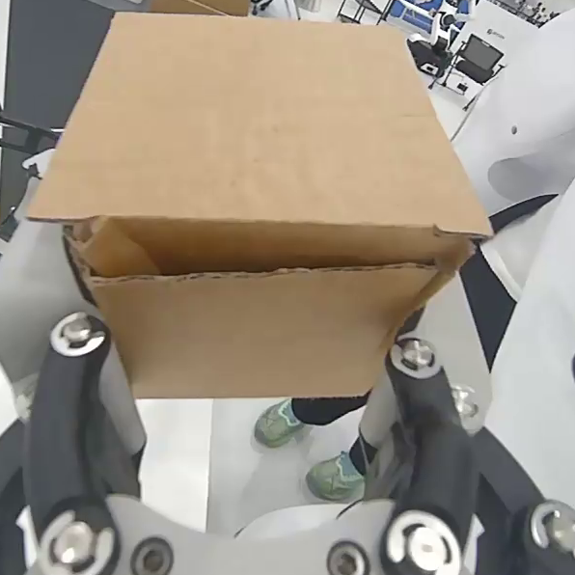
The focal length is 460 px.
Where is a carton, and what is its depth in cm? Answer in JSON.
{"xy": [245, 150], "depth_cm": 8.9}
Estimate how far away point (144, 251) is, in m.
0.09
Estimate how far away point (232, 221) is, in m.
0.08
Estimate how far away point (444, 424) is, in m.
0.08
